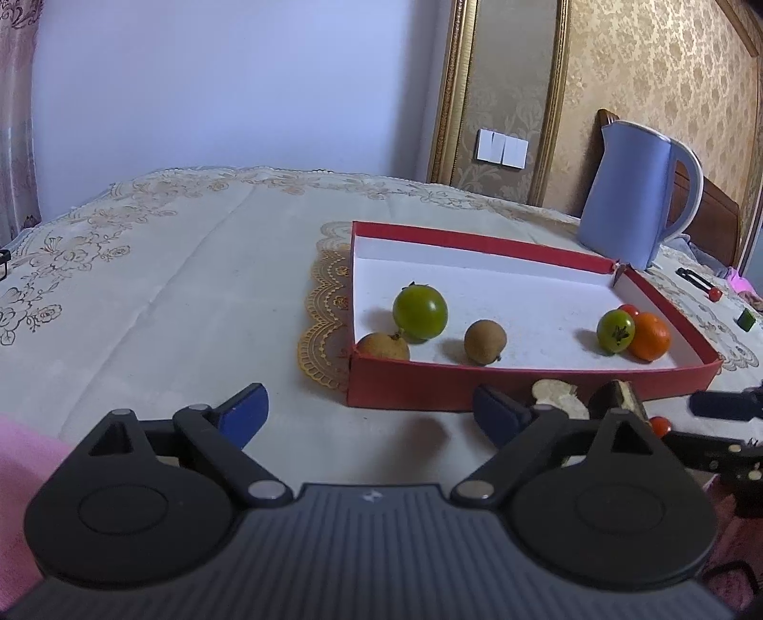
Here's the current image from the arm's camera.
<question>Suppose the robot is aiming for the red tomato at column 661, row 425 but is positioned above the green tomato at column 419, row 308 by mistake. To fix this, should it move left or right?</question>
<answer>right</answer>
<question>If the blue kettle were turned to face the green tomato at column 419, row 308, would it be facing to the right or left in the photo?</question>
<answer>left</answer>
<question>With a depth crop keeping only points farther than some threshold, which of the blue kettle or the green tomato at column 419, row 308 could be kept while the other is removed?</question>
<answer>the blue kettle</answer>
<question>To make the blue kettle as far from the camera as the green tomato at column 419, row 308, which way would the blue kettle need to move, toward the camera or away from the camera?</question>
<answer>toward the camera</answer>
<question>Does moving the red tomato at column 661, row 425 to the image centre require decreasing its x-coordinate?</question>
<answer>yes</answer>
